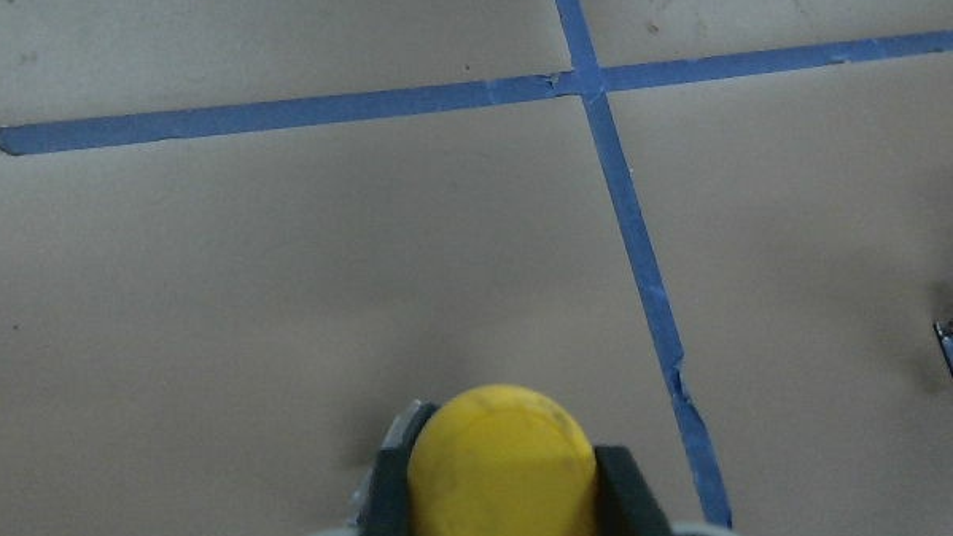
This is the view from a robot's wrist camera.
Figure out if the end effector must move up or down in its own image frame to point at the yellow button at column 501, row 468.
up
